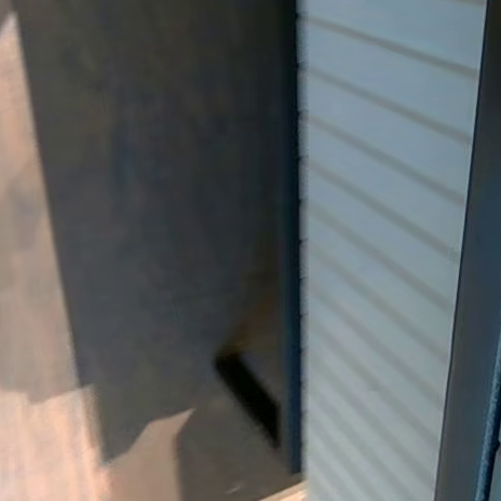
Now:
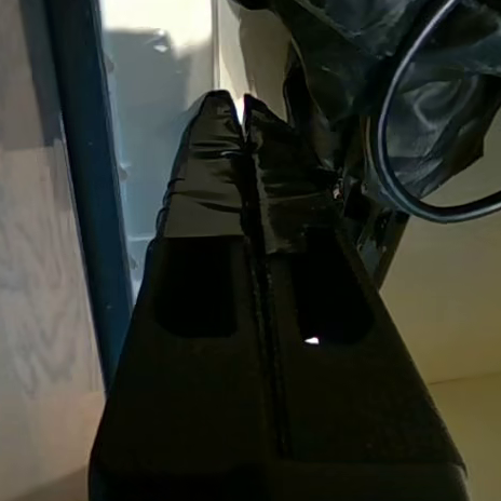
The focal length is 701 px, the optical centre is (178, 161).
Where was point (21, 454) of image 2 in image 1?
out of view
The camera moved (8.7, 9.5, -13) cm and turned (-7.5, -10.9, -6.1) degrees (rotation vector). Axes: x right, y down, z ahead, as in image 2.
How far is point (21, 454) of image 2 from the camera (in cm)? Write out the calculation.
Same point in image 1: out of view, so can't triangulate
Depth by eye ≈ 77.3 cm
